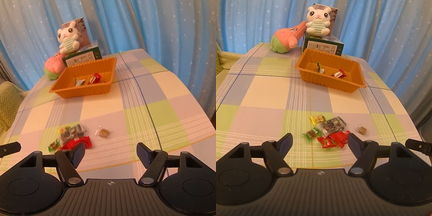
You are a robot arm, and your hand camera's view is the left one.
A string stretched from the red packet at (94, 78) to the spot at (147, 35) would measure 582 millimetres.
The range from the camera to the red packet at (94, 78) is 501 millimetres.
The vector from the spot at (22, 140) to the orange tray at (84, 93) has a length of 324 millimetres.
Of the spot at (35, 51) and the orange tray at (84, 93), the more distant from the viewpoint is the spot at (35, 51).
